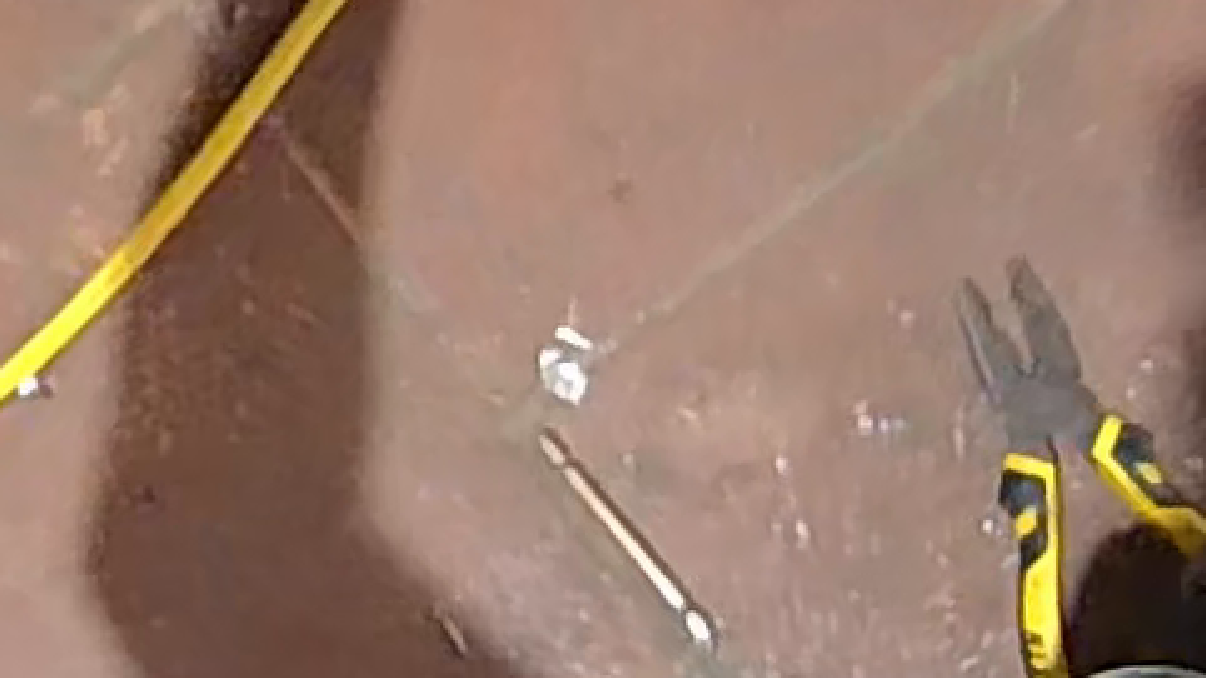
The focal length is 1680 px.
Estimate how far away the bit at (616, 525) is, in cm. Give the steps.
Endpoints: (539, 429), (713, 646)
True span: about 9.9 cm
Span in pixels = sqrt((713 - 539)^2 + (646 - 429)^2) = 278 px
Distance from the camera = focal length * true span / span in pixels = 1680 * 9.9 / 278 = 59.8 cm
